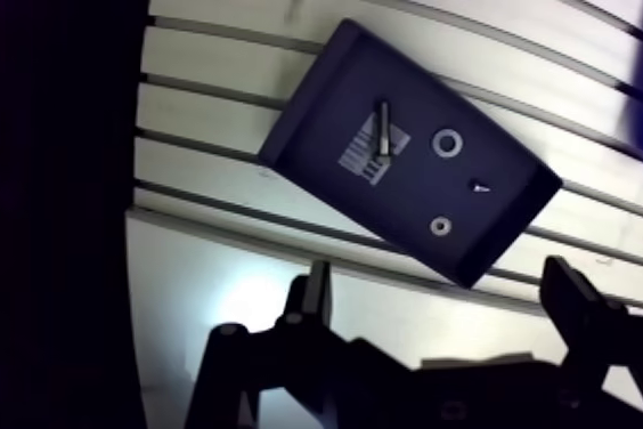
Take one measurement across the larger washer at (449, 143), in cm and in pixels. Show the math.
Physical size ≈ 2.4 cm
Edges: (432, 143), (463, 143)
Apparent size = 463 - 432 = 31 px
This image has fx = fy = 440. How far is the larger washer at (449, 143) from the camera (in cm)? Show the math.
Distance = focal length * physical size / apparent size = 440 * 2.4 / 31 = 34.1 cm
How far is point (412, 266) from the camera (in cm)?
39.5
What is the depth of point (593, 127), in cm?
32.8
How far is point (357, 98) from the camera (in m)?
0.33
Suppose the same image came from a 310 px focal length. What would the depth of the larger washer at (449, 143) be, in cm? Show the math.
Distance = focal length * physical size / apparent size = 310 * 2.4 / 31 = 24.0 cm
